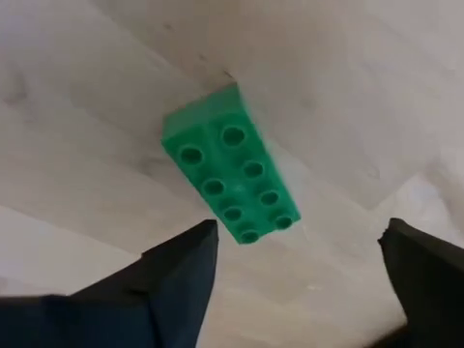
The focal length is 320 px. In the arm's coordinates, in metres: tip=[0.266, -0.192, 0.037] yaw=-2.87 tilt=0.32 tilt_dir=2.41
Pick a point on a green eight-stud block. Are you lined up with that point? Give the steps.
Green eight-stud block: pixel (232, 179)
Going straight down, the gripper lands at: (278, 163)
Error right in the image ≈ -0.022 m
Error up in the image ≈ 0.017 m (measured parallel to the ground, though from here the point appears below the landing spot)
Image right, in the arm's axes = (cos(yaw), sin(yaw)) = (cos(-2.87), sin(-2.87)) = (-0.963, -0.268)
Image up, in the arm's axes = (-sin(yaw), cos(yaw)) = (0.268, -0.963)
Move = error right × image right + error up × image up = -0.022 × (-0.963, -0.268) + 0.017 × (0.268, -0.963) = (0.026, -0.010) m
Target = tip + move = (0.266, -0.192) + (0.026, -0.010) = (0.292, -0.202) m
Distance to move = √(0.026² + (-0.010)²) = 0.028 m
Lined up (within 0.02 m)? 0.028 ≥ 0.02, so no
